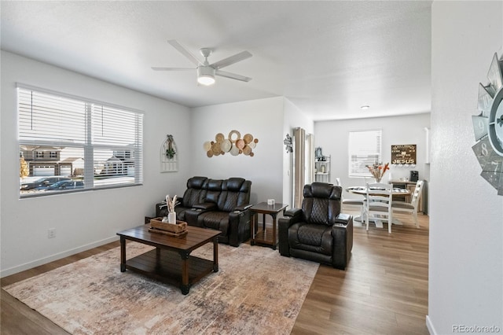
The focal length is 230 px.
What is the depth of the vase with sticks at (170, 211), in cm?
286.9
